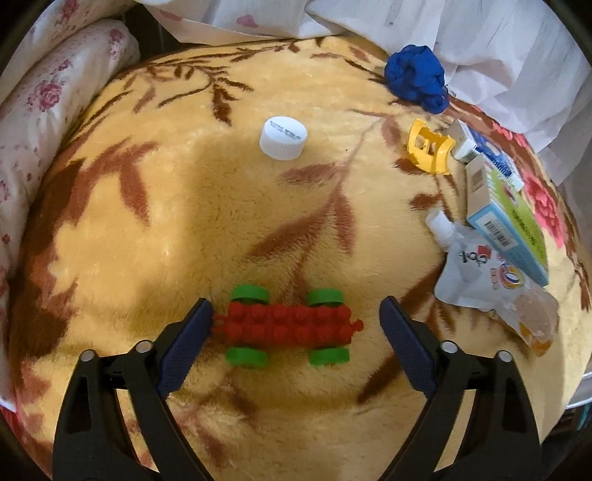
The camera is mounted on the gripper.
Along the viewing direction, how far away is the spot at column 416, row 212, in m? 0.148 meters
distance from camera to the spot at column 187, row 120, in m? 0.148 meters
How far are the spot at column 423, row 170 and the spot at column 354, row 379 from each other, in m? 0.171 meters
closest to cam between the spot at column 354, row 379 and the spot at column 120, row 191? the spot at column 354, row 379
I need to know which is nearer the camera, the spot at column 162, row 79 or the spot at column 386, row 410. the spot at column 386, row 410
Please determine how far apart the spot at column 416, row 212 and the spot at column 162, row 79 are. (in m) 0.311 meters
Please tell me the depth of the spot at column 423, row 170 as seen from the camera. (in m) 0.170 meters
